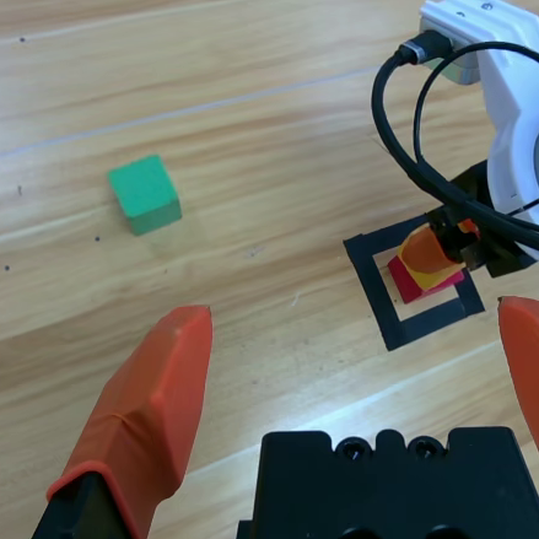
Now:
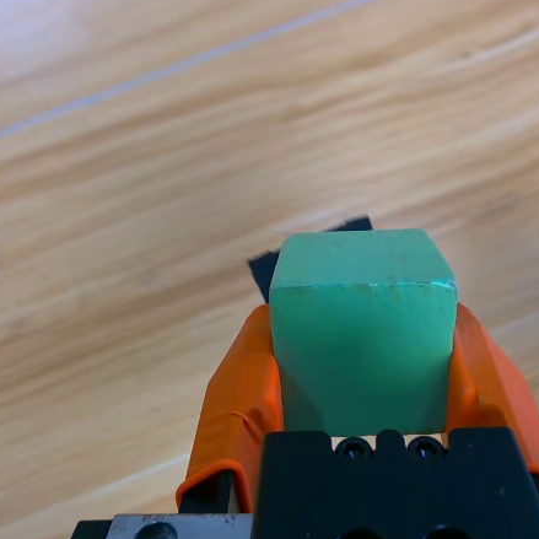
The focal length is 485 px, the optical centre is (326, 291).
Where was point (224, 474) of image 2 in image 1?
on the gripper
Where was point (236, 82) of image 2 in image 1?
[333, 102]
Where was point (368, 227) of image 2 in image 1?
[444, 218]
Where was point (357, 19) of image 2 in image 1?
[422, 67]
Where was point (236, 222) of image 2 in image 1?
[334, 208]
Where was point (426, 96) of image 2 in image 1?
[478, 123]
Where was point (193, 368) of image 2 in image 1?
[293, 340]
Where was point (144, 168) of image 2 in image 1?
[256, 159]
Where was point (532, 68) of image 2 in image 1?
out of view
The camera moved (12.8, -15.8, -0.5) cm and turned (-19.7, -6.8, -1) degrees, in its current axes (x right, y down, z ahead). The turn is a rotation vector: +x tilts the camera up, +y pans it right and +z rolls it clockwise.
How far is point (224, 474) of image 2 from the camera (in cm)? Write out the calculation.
Same point in image 1: it moves with the camera, so can't triangulate
Depth by eye ≈ 8.6 cm
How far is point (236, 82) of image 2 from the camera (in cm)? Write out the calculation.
Same point in image 1: (333, 102)
Lens distortion: small
Corrected for the turn = (333, 102) rotated by (19.7, 6.8, 1) degrees = (406, -134)
Shift in y = -134 - 82 = -216 px
Pixels from centre = -134 - 291 = -425 px
Depth = (focal length × move down - pixels from centre × move ahead) / shift = (485 × (-15.8) - (-425) × (-0.5)) / (-216) = (-7663 - 212.5) / (-216) = -7875.5 / (-216) = 36.5 cm
